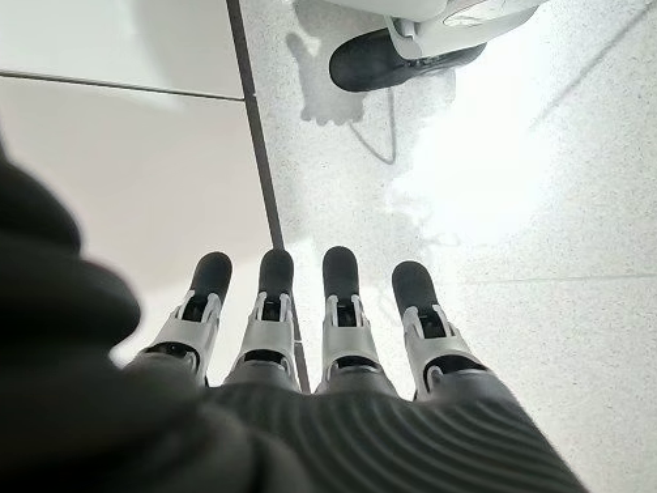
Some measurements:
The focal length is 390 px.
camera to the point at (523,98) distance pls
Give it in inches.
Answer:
19.6 inches
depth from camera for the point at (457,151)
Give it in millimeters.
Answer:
529 millimeters
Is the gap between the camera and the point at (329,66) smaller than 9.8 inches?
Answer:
no
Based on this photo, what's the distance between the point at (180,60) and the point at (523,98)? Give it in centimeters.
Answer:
38.9 centimeters
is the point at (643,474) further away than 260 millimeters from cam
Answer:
yes
